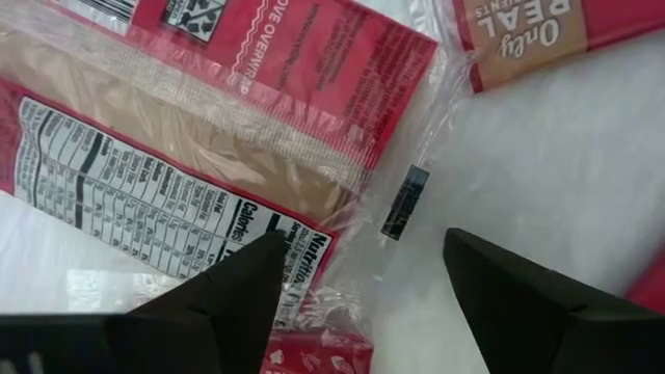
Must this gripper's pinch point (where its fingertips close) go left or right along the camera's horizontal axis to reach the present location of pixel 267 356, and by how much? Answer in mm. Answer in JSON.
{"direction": "left", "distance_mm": 29}

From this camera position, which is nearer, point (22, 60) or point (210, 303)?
point (210, 303)

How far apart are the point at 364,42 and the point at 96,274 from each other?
0.366 ft

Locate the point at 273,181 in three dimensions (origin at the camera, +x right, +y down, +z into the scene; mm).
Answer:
(-16, -2, 88)

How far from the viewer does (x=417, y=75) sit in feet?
0.278

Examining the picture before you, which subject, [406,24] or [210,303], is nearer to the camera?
[210,303]

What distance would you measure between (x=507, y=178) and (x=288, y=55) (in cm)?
6.4

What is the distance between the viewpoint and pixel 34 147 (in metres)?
0.091

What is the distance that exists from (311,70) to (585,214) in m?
0.077

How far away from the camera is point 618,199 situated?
0.265 feet

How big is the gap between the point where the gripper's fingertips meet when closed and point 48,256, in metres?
0.105

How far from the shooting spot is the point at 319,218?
9.0cm

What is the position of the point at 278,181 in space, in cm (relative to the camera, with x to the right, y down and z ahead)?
(-1.5, -0.2, 8.8)

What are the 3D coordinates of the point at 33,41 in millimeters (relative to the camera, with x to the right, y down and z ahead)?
(-79, -39, 88)

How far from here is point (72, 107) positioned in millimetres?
89

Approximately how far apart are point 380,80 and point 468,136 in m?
0.027

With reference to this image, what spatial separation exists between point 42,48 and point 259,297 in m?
0.087

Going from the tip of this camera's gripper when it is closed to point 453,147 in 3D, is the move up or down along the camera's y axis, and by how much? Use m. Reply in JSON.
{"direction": "up", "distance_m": 0.031}

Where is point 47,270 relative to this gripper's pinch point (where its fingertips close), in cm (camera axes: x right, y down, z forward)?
(-10.5, 0.7, 0.0)

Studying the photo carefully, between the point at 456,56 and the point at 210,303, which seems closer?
the point at 210,303

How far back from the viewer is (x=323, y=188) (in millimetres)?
87

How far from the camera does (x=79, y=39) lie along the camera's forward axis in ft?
0.290

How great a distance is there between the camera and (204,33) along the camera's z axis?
0.085m

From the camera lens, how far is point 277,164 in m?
0.087

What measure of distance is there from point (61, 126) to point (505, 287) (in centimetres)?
11.9
